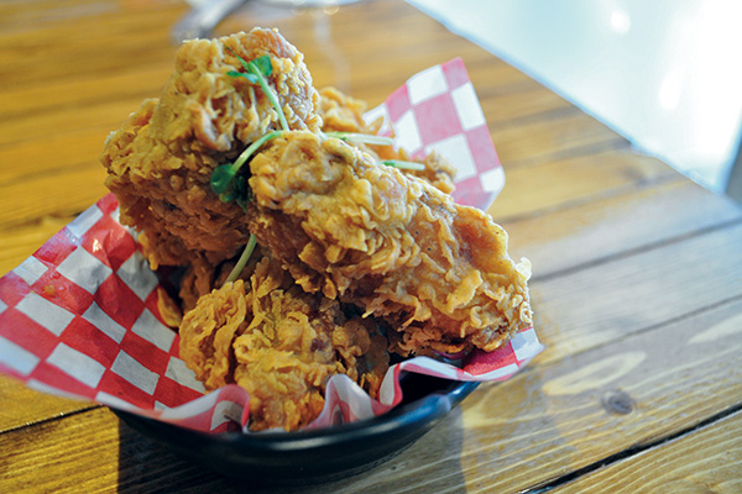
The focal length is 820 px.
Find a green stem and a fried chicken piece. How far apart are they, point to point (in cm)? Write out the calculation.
Green stem: at (268, 93), depth ≈ 25.6 cm
Fried chicken piece: at (386, 246), depth ≈ 25.4 cm
Difference across the image ≈ 6.0 cm
Depth difference = 25.6 − 25.4 = 0.2 cm
Straight-line distance = √(difference across the image² + depth difference²) = √(6.0² + 0.2²) = 6.0 cm
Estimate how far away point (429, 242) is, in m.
0.264
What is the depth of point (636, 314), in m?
0.355
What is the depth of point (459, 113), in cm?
37.3
